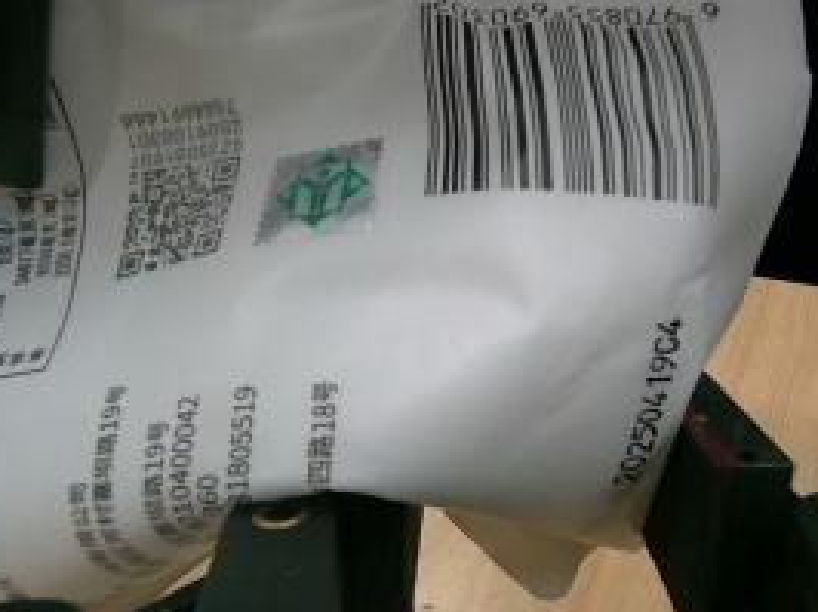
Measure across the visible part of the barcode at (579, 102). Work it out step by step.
Real size ≈ 2.9 cm
Edges: (428, 97), (711, 107)
Apparent size = √((711 - 428)² + (107 - 97)²) = 283 px
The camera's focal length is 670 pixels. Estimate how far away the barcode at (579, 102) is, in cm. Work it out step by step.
Depth = focal length × real size / apparent size = 670 × 2.9 / 283 = 6.9 cm
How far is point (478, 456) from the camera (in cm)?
6.7
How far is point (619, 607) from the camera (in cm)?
21.4
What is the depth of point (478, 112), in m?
0.07
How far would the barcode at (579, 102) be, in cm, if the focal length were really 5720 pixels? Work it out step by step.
Depth = focal length × real size / apparent size = 5720 × 2.9 / 283 = 58.6 cm
